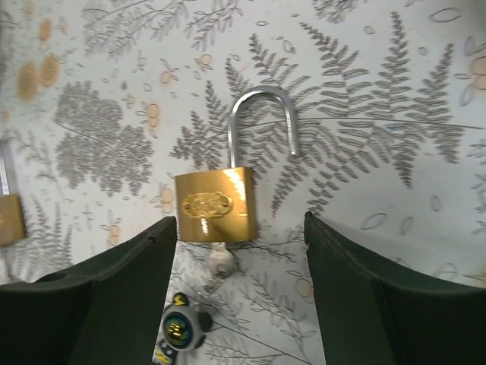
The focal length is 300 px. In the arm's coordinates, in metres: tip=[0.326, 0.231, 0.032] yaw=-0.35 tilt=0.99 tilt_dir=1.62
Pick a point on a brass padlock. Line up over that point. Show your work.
Brass padlock: at (216, 212)
Spot straight below the gripper: (248, 222)
Offset right in the image ≈ -0.017 m
Offset up in the image ≈ 0.006 m
Image right, in the arm's axes = (cos(yaw), sin(yaw)) = (cos(-0.35), sin(-0.35)) = (0.939, -0.343)
Image up, in the arm's axes = (-sin(yaw), cos(yaw)) = (0.343, 0.939)
Move = offset right × image right + offset up × image up = -0.017 × (0.939, -0.343) + 0.006 × (0.343, 0.939) = (-0.014, 0.011) m
Target = tip + move = (0.326, 0.231) + (-0.014, 0.011) = (0.312, 0.242) m
Distance to move = √((-0.014)² + 0.011²) = 0.018 m
Lined up before the move (within 0.02 m)? 0.018 < 0.02, so yes
